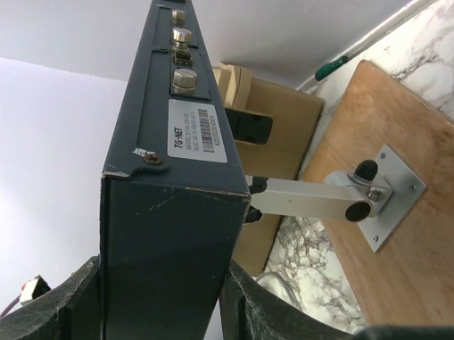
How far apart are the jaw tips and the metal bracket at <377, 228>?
36.9cm.
